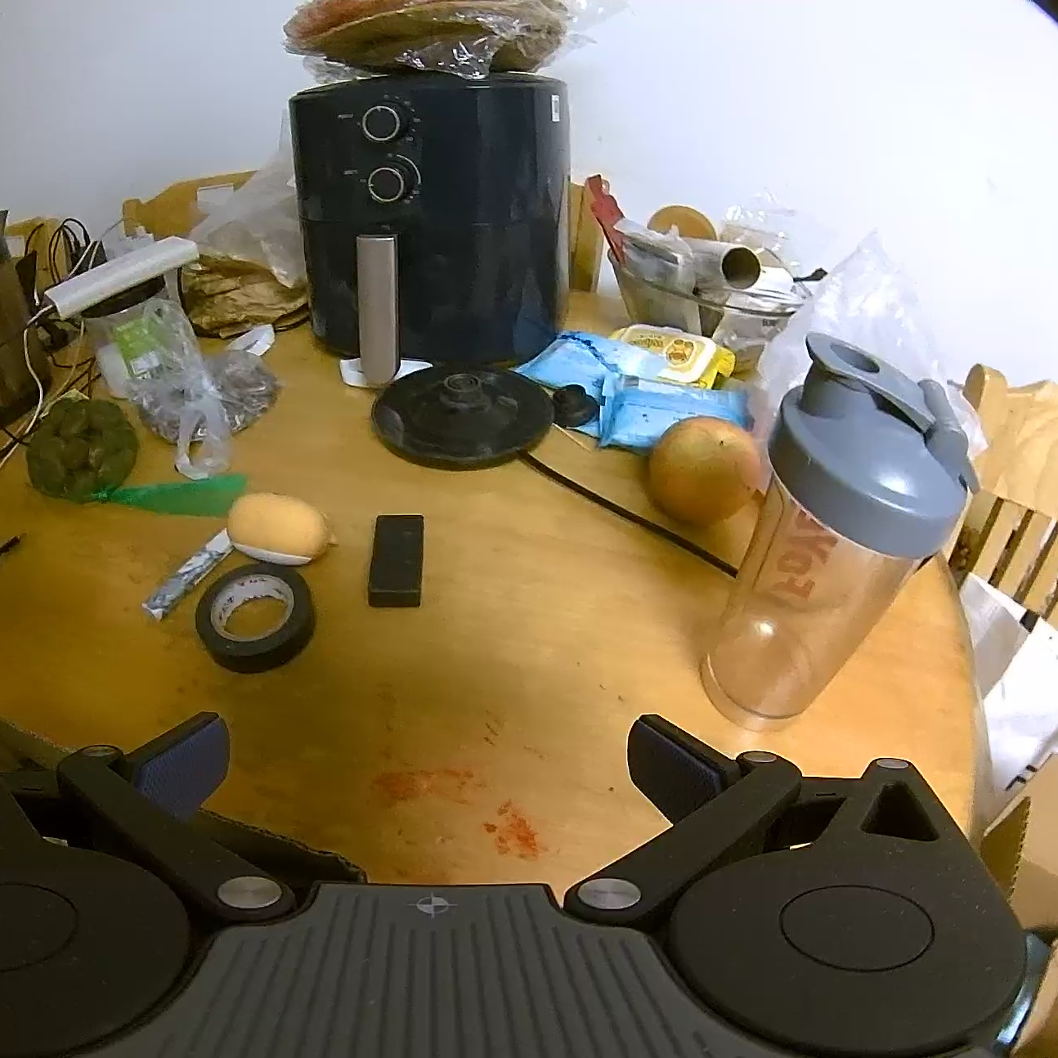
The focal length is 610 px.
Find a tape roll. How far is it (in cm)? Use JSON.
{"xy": [243, 585], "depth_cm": 35.8}
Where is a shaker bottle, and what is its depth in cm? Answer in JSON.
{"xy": [875, 477], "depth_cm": 18.3}
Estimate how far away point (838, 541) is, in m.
0.205
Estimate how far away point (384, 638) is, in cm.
35.3
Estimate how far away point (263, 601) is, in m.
0.363
